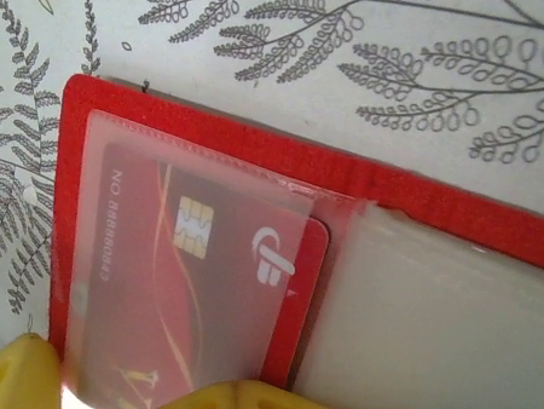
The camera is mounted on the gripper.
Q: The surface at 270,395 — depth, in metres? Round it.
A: The camera is 0.08 metres from the surface at 270,395.
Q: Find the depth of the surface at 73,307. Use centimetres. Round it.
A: Its depth is about 12 centimetres.
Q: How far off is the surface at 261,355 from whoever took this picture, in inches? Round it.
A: I'd say 3 inches.
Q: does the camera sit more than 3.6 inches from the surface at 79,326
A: Yes.
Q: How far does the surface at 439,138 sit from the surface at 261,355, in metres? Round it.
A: Somewhere around 0.05 metres.
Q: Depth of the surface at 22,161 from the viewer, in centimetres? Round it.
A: It's roughly 13 centimetres from the lens.
